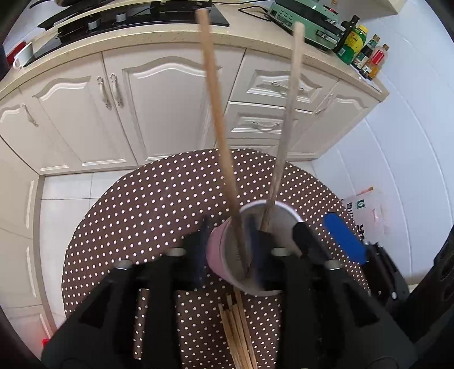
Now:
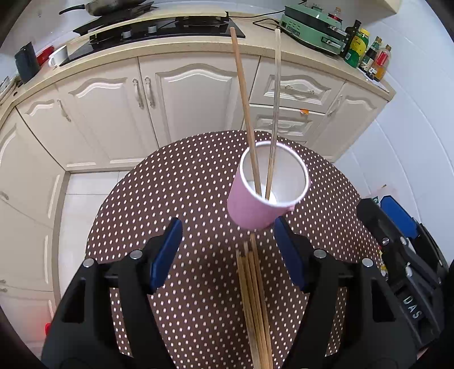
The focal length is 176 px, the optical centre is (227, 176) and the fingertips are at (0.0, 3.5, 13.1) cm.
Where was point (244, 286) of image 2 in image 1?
[230, 336]
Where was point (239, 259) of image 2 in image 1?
[223, 311]
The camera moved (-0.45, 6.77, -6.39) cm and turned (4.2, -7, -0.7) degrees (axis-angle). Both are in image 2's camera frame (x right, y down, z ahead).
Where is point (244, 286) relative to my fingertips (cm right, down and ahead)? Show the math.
Same point in image 1: (230, 336)
Lens distortion: too large to triangulate
Depth ≈ 20.2 cm
Right of the camera ≈ 2.3 cm
Down from the camera ≈ 14.9 cm
From the fingertips = (right, down, depth) - fingertips = (2.3, 14.9, 20.2) - (0.0, 3.5, 13.1) = (2.3, 11.4, 7.1) cm
Between the fingers? no
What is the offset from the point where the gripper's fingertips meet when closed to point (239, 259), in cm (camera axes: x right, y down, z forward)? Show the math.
Same point in image 1: (223, 311)
Lens distortion: too large to triangulate
Depth ≈ 22.3 cm
Right of the camera ≈ 1.7 cm
Down from the camera ≈ 11.5 cm
From the fingertips = (right, down, depth) - fingertips = (1.7, 11.5, 22.3) - (0.0, 3.5, 13.1) = (1.7, 8.0, 9.2) cm
Between the fingers? no
